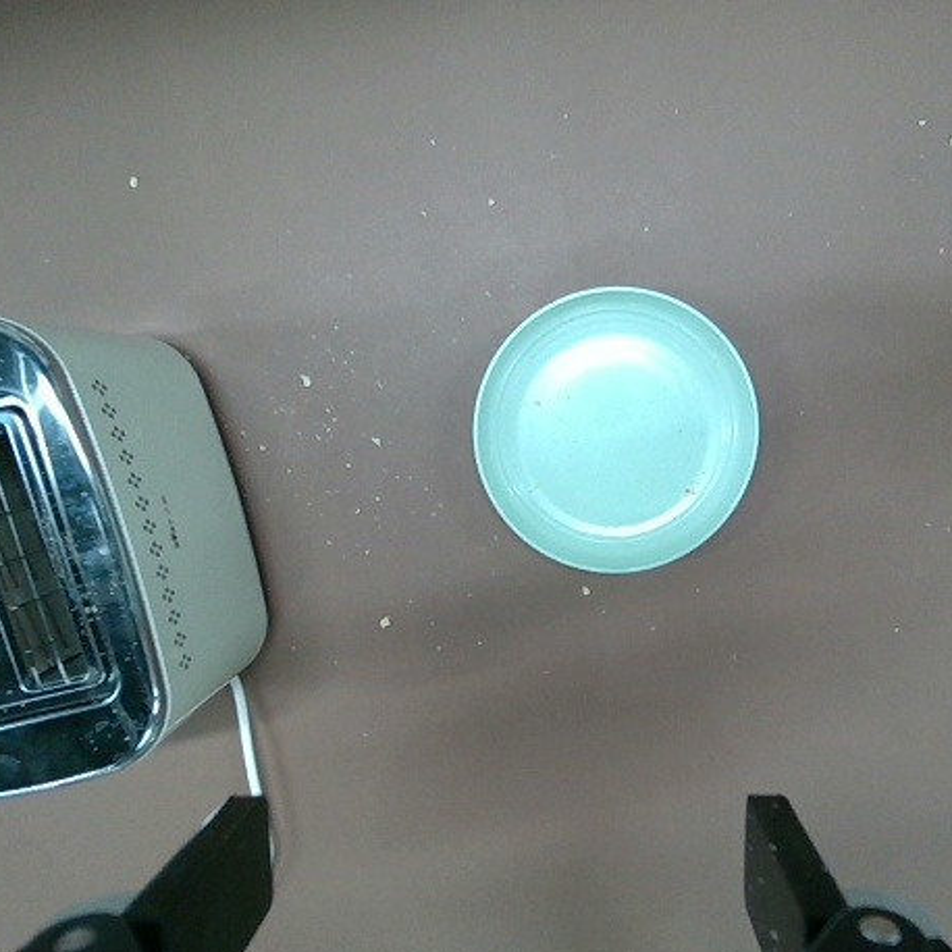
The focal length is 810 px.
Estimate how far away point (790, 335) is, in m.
0.573
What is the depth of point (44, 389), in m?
0.398
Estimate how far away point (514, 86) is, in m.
0.547
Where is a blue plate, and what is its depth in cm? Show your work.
Pixel: (618, 406)
Edges: (616, 287), (616, 572)
Span in the image = 572 − 287 = 285 px
Actual span ≈ 19.9 cm
Distance from the camera = focal length × actual span ÷ span in the image = 810 × 19.9 ÷ 285 = 56.6 cm
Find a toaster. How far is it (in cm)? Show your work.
Pixel: (67, 456)
Edges: (78, 331), (78, 778)
Span in the image = 778 − 331 = 447 px
Actual span ≈ 24.1 cm
Distance from the camera = focal length × actual span ÷ span in the image = 810 × 24.1 ÷ 447 = 43.7 cm
